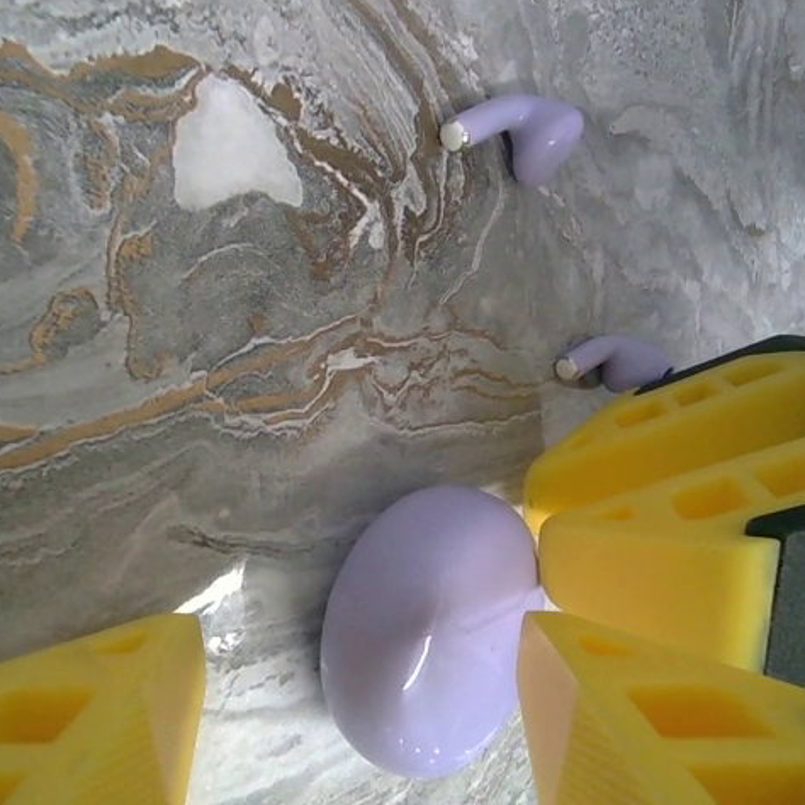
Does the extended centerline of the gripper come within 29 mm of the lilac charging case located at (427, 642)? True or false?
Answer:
True
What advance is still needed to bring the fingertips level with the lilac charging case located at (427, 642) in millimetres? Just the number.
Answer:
7
